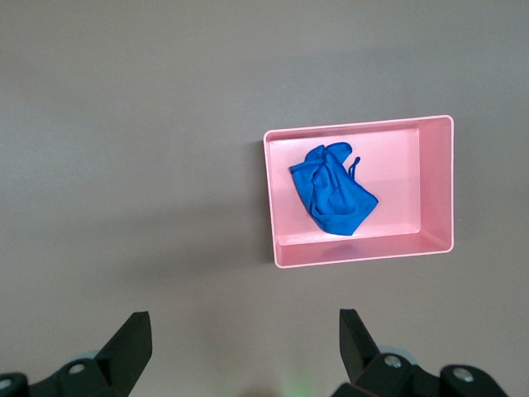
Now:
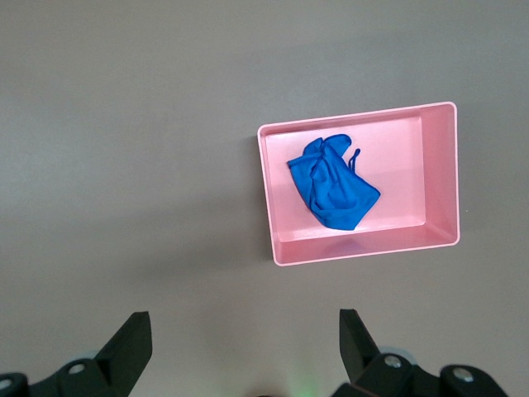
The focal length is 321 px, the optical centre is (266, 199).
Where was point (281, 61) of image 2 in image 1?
[287, 70]
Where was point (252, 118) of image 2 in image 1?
[257, 124]
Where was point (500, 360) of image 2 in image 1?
[488, 365]
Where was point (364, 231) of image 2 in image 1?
[361, 237]
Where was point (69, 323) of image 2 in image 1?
[65, 321]
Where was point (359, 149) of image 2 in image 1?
[359, 157]
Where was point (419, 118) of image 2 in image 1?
[417, 130]
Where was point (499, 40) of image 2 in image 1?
[493, 59]
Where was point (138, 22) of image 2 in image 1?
[149, 26]
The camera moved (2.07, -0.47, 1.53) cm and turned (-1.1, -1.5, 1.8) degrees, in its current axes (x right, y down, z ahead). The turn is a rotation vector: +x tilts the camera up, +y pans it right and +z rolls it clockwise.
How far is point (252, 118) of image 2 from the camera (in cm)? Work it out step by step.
In image 1: (257, 124)
Lens distortion: small
Without the rotation = (257, 124) rotated by (1.1, 1.5, -1.8) degrees = (263, 118)
Shift in x = 263 - 252 = 11 px
Pixels from centre = 263 - 266 = -3 px
Depth = (focal length · move right - pixels from centre · move ahead) / shift = (321 · 2.07 - (-3) · 1.53) / 11 = (664.47 - (-4.59)) / 11 = 669.06 / 11 = 60.8 cm
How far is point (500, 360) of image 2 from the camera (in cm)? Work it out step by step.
In image 1: (488, 365)
Lens distortion: small
Without the rotation = (488, 365) rotated by (1.1, 1.5, -1.8) degrees = (504, 353)
Shift in y = 353 - 360 = -7 px, too small to triangulate
Depth ≈ 69.6 cm
